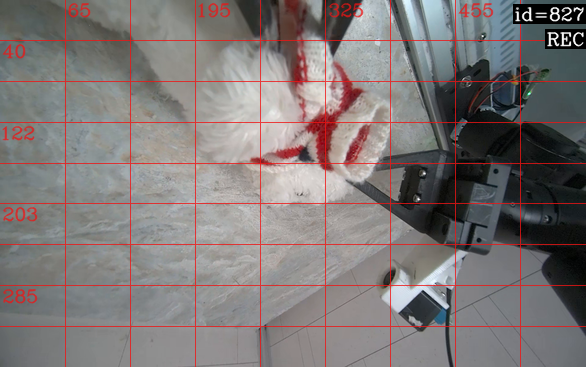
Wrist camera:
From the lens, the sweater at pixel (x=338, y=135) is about 10 centimeters away.
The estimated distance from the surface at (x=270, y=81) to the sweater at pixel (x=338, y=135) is 4 centimeters.
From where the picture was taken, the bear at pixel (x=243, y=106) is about 8 centimeters away.
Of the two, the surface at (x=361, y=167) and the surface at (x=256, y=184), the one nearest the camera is the surface at (x=361, y=167).
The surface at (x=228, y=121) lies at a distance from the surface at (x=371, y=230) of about 48 centimeters.
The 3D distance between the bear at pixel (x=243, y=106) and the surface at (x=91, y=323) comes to 64 centimeters.
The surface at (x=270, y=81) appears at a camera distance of 7 centimeters.
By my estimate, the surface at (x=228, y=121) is 8 centimeters from the camera.
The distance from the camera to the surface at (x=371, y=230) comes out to 49 centimeters.
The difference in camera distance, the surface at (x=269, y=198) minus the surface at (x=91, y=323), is -26 centimeters.
